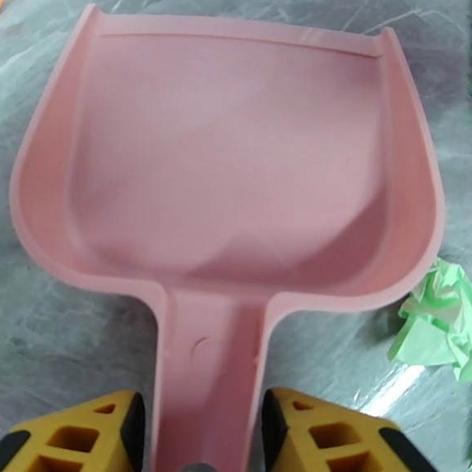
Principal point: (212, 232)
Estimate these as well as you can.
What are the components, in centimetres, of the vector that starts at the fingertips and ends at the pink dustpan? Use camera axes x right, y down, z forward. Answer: 0.7, -7.4, 2.8
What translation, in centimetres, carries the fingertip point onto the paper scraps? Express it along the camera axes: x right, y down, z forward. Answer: 7.7, -2.0, -0.4
